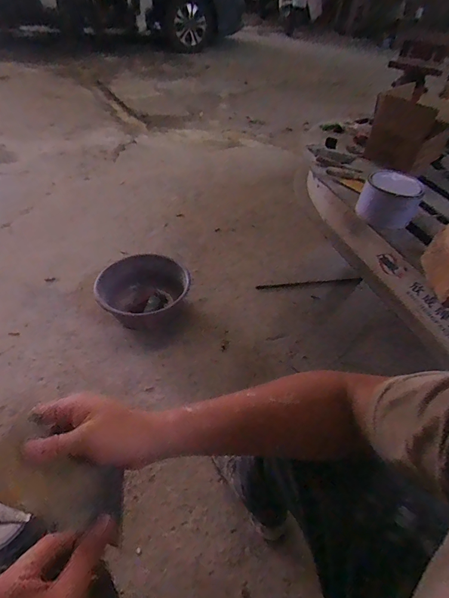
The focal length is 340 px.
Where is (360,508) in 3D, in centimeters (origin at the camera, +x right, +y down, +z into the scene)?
(18.1, 27.8, 45.4)

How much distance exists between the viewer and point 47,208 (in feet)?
6.29

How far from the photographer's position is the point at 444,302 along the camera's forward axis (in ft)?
2.18

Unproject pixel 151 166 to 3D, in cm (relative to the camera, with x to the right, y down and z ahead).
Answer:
(-46.3, -84.1, 217.0)

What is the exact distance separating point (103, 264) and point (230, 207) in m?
0.74

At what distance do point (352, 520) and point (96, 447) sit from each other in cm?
35.4

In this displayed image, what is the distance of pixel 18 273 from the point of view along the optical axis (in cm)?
151.0

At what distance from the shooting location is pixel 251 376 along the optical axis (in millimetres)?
1212

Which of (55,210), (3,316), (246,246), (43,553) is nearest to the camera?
(43,553)

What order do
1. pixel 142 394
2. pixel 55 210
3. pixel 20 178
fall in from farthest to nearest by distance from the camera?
pixel 20 178, pixel 55 210, pixel 142 394

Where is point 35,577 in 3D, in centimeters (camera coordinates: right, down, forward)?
(-15.3, 22.5, 27.7)

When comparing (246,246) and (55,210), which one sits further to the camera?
(55,210)

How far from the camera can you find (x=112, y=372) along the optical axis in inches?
46.39

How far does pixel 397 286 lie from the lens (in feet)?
2.80

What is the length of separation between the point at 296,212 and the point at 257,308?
0.61 meters

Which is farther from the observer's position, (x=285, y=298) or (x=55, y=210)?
(x=55, y=210)

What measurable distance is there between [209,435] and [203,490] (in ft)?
2.11

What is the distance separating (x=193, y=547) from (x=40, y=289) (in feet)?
3.72

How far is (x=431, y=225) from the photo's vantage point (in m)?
0.87

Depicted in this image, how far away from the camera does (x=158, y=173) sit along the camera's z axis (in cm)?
206.6

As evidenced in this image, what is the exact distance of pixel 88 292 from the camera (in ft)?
4.74

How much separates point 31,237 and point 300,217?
1.35 meters
